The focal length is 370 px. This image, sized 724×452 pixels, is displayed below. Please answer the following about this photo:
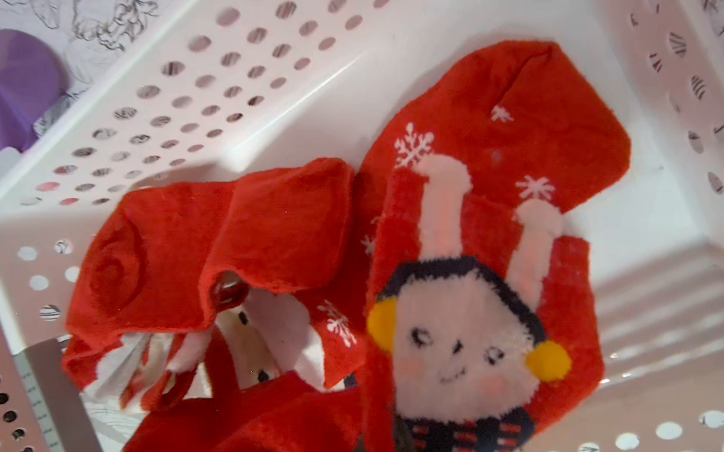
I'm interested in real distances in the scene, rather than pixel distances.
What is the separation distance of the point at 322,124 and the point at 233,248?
0.082 m

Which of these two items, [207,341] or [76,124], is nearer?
[76,124]

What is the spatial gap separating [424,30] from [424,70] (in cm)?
1.6

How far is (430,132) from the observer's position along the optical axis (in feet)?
0.491

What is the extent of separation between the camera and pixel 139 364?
0.644ft

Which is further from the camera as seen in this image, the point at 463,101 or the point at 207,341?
the point at 207,341

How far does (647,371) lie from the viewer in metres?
0.150

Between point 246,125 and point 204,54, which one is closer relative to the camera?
point 204,54

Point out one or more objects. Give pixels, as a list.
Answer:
- red bunny sock [463,335]

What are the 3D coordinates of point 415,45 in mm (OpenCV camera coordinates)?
(26, -79, 176)

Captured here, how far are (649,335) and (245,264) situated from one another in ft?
0.547

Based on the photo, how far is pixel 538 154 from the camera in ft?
0.447

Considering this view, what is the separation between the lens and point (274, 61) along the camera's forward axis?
0.553 ft

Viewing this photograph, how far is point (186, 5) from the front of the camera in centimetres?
12.7

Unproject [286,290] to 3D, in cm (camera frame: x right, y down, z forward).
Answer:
(-2.8, 2.2, 14.1)

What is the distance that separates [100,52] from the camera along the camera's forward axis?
0.261 meters

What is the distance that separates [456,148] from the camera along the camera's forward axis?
0.144m

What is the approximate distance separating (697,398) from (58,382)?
0.275 m
